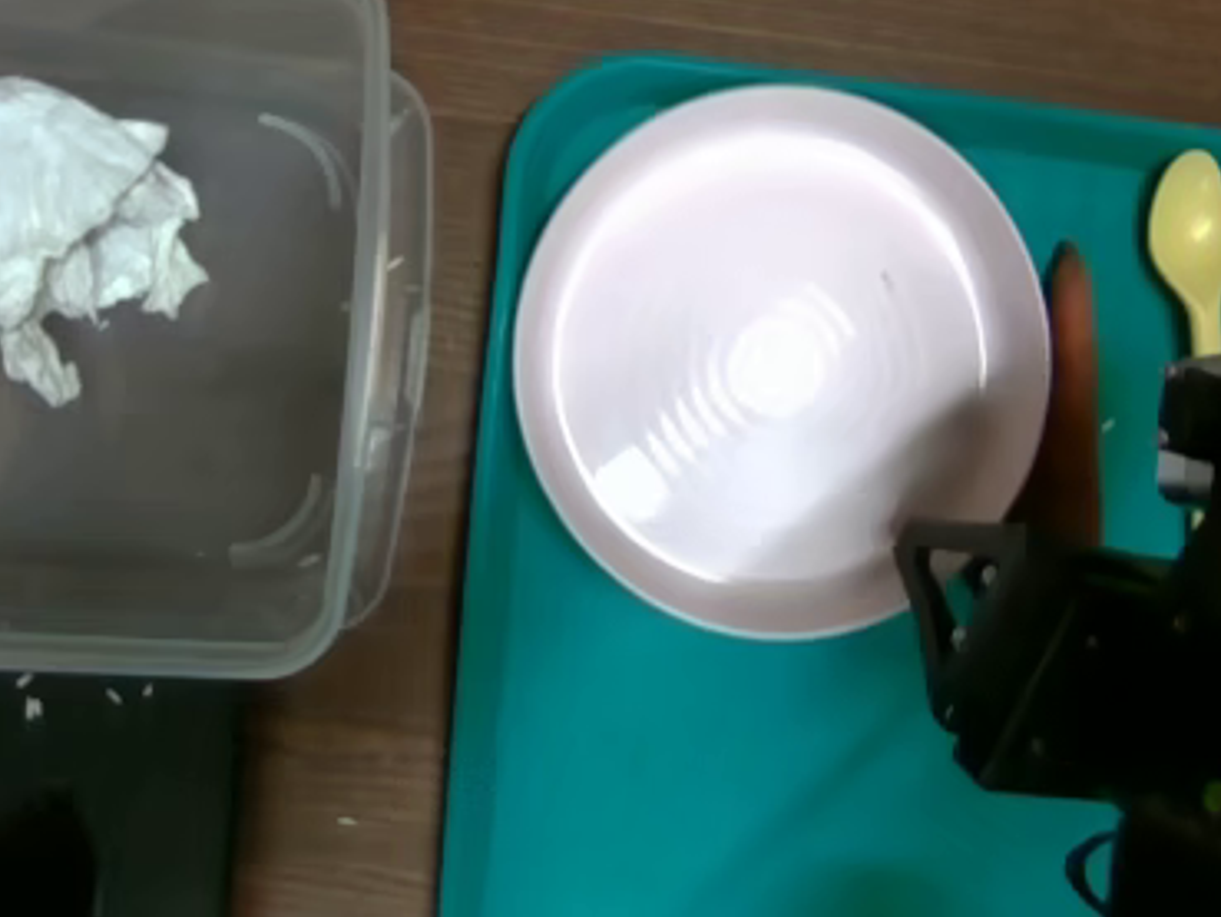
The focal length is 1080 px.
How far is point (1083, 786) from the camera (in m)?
0.287
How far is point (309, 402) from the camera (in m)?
0.365
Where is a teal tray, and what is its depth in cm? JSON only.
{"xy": [739, 878], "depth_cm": 38.5}
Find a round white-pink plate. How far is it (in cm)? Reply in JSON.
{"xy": [782, 336], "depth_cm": 38.2}
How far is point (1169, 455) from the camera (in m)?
0.290
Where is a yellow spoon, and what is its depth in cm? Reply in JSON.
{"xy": [1186, 220], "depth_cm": 38.7}
